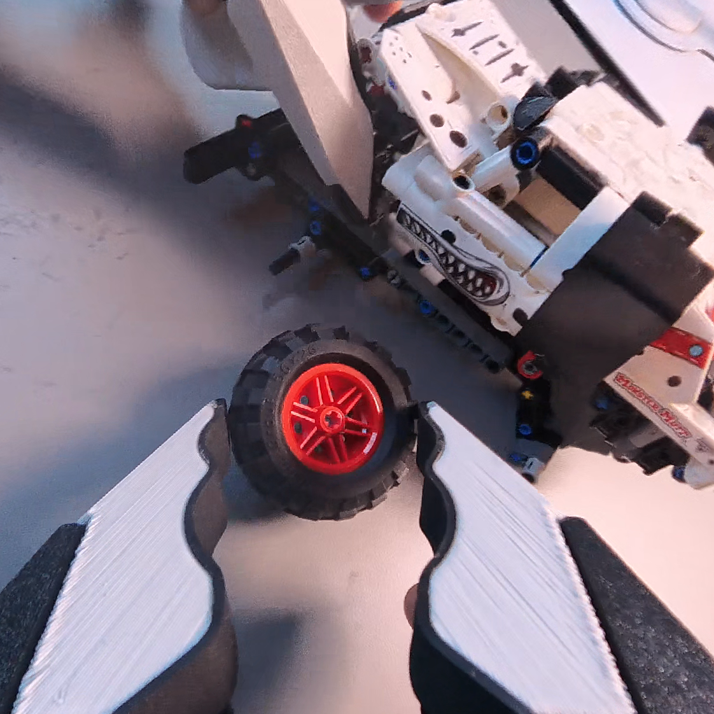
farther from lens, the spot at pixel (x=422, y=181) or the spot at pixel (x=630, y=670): The spot at pixel (x=422, y=181)
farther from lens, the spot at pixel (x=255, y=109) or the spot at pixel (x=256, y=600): The spot at pixel (x=255, y=109)
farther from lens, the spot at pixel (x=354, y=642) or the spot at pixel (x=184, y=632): The spot at pixel (x=354, y=642)
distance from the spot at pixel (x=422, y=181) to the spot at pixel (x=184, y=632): 5.4 inches
